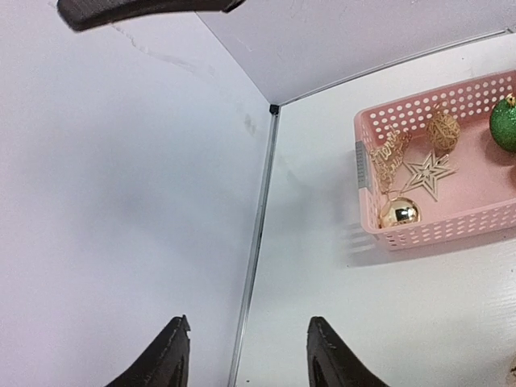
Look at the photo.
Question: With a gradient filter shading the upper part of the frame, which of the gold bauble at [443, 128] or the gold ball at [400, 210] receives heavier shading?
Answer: the gold bauble

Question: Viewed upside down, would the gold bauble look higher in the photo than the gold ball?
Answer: no

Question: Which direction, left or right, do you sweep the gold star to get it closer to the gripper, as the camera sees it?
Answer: left

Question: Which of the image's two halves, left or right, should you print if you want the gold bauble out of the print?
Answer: left

